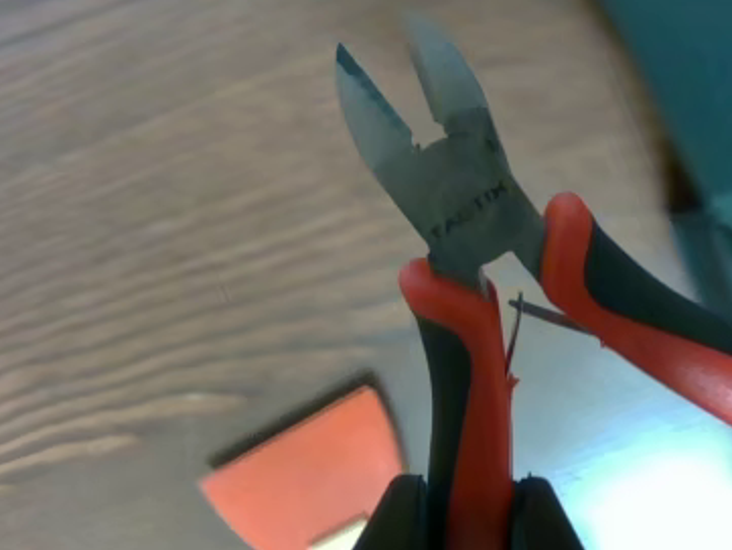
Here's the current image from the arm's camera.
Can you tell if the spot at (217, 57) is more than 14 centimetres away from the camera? Yes.
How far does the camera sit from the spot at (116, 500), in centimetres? 36.2 centimetres.
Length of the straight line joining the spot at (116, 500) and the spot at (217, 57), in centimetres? 22.8 centimetres.
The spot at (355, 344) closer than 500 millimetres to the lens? Yes.
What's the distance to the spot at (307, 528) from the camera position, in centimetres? 32.2 centimetres.
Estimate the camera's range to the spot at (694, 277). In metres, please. 0.277 metres.
